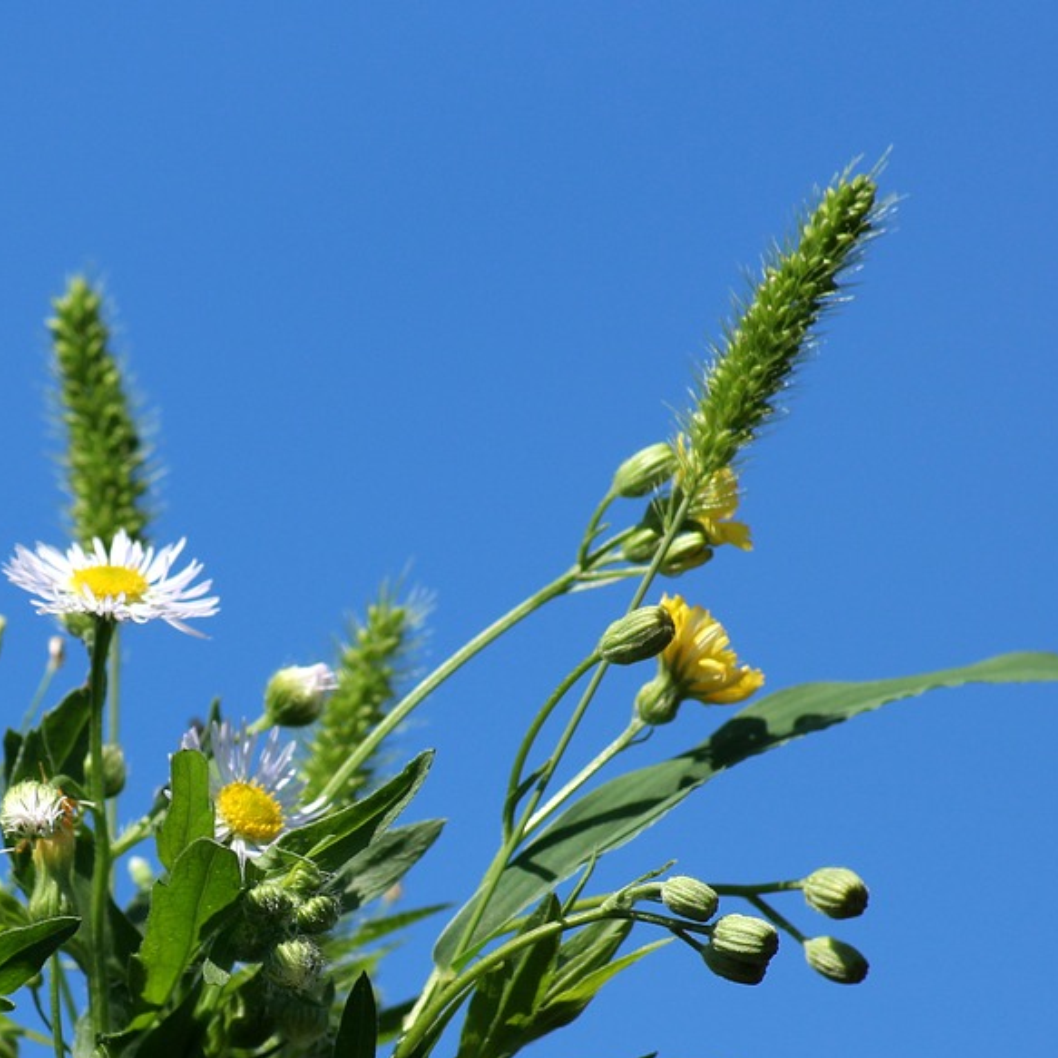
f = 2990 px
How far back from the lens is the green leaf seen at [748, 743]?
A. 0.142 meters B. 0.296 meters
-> B.
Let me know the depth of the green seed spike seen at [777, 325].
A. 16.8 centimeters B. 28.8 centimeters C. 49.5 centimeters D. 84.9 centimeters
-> B.
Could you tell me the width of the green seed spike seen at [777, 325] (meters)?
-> 0.007 meters.
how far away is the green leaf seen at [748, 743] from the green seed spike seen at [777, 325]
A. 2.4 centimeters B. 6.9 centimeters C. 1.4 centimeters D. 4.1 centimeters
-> D.
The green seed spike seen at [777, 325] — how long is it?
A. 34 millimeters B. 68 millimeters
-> A.
